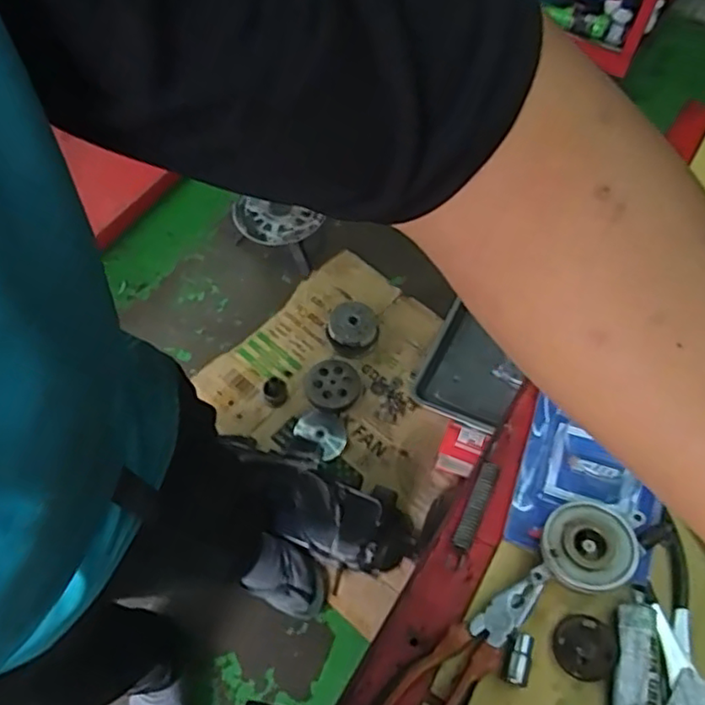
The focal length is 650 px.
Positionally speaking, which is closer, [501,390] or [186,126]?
[186,126]

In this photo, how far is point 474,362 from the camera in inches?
58.98

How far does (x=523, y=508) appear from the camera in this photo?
608 mm

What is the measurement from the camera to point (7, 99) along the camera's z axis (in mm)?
168

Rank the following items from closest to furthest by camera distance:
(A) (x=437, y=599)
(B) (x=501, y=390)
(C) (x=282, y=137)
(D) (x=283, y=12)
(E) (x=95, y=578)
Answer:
(D) (x=283, y=12) → (C) (x=282, y=137) → (E) (x=95, y=578) → (A) (x=437, y=599) → (B) (x=501, y=390)

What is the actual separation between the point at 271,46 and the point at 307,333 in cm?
136.3

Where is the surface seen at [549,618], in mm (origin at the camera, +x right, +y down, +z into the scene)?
(170, 229, 563)

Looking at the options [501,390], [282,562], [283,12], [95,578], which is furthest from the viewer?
[501,390]

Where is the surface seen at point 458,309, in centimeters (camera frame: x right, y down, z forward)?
(25.0, -10.1, 154.3)

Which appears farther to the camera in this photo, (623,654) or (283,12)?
(623,654)

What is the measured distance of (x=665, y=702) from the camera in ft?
1.706

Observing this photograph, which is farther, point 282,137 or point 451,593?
point 451,593

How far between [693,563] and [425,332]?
996mm

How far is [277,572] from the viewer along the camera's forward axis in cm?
120.1

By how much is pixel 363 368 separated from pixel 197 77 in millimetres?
1293

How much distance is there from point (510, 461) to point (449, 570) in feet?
0.406

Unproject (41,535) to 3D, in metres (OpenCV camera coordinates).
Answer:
(-0.138, 0.081, 0.290)

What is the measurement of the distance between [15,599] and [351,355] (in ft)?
3.901

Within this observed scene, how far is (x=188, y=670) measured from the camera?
1123 millimetres

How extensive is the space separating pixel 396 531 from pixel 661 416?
1.128 metres

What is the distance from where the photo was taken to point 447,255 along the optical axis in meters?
0.231

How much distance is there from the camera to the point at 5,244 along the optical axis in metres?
0.189

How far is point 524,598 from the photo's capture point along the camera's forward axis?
0.546 metres
